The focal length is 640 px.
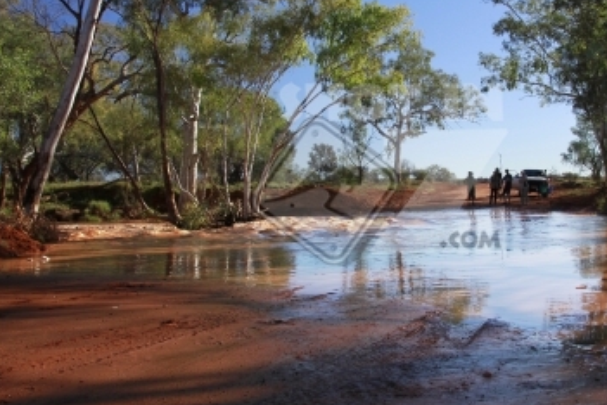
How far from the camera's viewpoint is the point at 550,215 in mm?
27015

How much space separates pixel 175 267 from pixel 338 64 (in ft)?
45.0

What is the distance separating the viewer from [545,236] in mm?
16843

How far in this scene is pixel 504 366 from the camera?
4.92 m

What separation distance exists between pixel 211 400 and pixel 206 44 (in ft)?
62.5

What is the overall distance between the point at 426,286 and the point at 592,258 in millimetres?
4569

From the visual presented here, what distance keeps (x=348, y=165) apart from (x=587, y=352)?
42.9 meters

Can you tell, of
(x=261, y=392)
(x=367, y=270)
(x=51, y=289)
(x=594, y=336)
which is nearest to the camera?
(x=261, y=392)

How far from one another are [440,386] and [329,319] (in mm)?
2466

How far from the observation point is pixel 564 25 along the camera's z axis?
2884 cm

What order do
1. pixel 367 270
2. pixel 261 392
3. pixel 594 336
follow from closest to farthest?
pixel 261 392 → pixel 594 336 → pixel 367 270

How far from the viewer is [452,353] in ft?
17.5

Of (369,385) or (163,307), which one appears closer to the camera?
(369,385)

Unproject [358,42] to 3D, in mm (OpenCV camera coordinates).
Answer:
(2059, -5922, 23279)

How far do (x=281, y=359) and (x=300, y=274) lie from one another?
5441 mm

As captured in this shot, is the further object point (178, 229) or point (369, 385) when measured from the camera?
point (178, 229)

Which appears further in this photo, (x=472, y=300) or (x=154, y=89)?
(x=154, y=89)

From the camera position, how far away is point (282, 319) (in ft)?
22.6

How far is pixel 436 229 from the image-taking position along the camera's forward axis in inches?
827

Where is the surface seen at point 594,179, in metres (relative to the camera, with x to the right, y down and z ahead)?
(19.65, -1.55, 41.18)

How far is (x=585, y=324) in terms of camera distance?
6.25 m

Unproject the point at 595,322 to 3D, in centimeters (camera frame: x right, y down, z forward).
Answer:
(300, 124, 631)

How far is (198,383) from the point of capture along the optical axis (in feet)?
15.4
